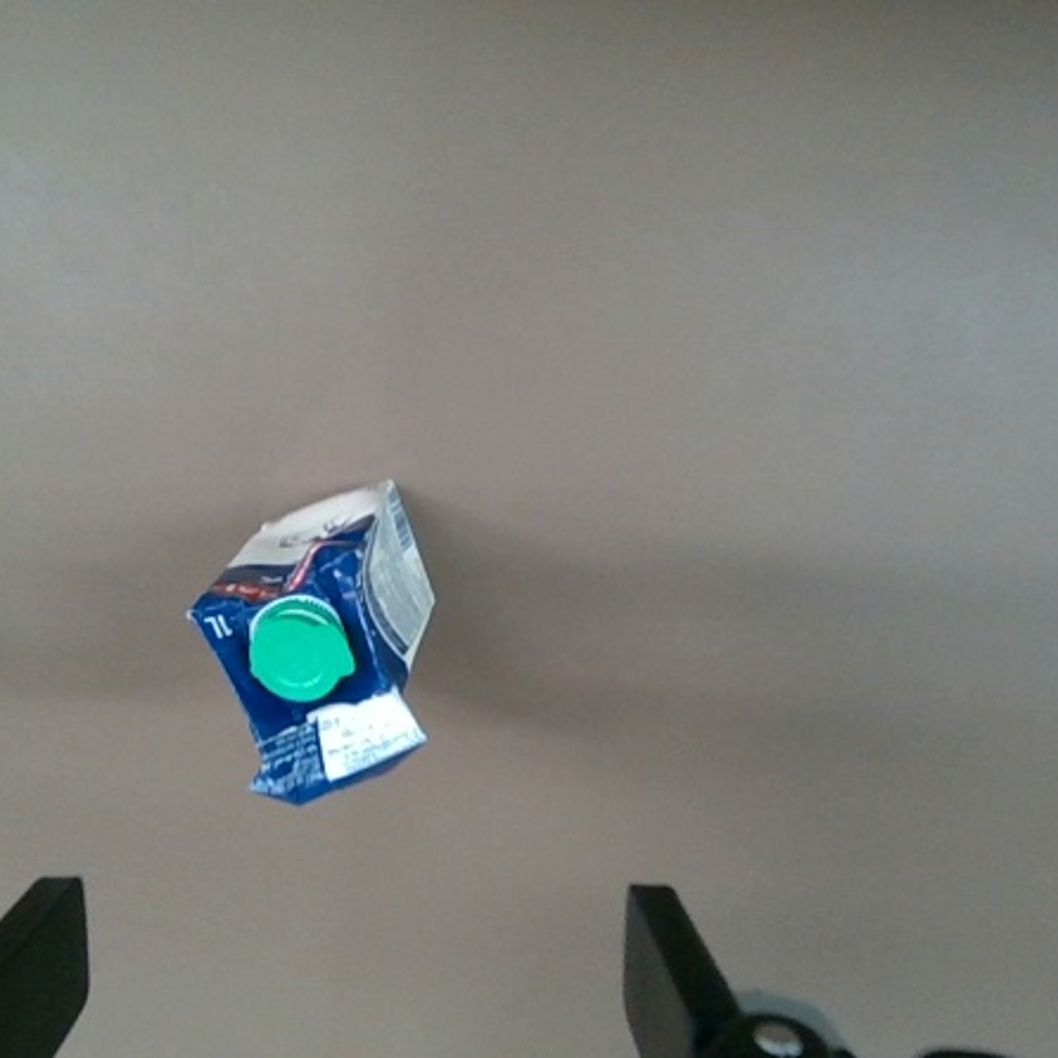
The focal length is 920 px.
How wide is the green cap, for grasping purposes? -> 3.3 centimeters
